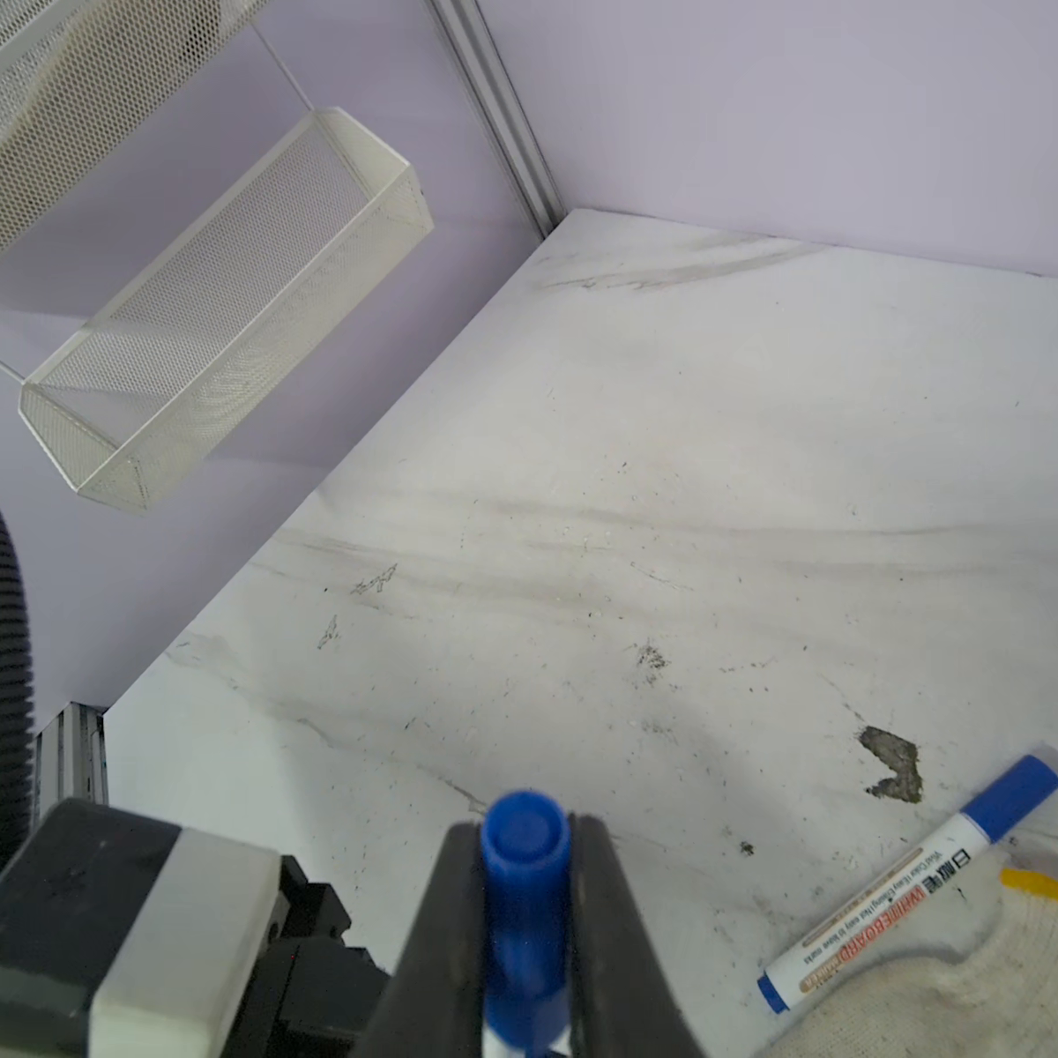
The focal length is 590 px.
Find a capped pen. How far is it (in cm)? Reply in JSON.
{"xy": [913, 884], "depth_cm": 22.7}
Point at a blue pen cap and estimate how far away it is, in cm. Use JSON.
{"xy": [523, 879], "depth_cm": 7.5}
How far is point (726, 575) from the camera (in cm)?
34.4
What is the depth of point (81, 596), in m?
0.583
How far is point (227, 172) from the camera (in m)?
0.500
